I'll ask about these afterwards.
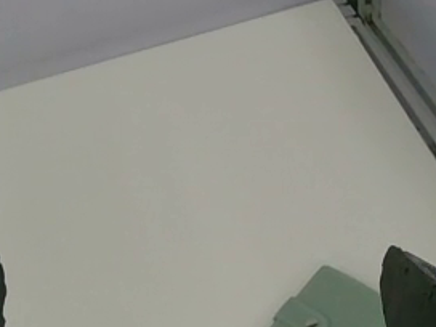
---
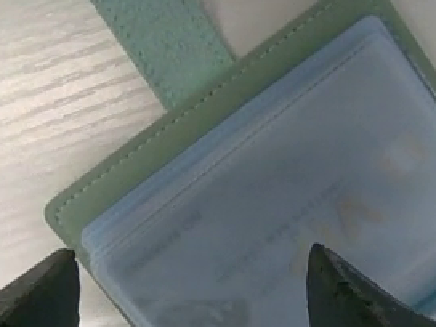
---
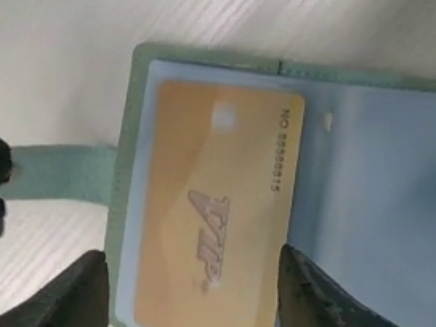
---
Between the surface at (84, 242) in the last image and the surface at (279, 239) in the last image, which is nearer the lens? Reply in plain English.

The surface at (279, 239) in the last image, by the look of it.

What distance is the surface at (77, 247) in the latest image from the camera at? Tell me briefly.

Somewhere near 10 inches.

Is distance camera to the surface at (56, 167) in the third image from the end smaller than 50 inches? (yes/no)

yes

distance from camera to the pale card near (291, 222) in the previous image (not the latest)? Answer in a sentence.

It's roughly 6 inches from the lens.

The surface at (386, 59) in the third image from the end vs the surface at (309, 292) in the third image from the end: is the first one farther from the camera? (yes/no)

yes

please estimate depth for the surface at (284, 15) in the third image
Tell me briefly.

Maybe 8 inches.

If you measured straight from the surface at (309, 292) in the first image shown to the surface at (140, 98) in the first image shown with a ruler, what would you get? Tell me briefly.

12 inches or so.

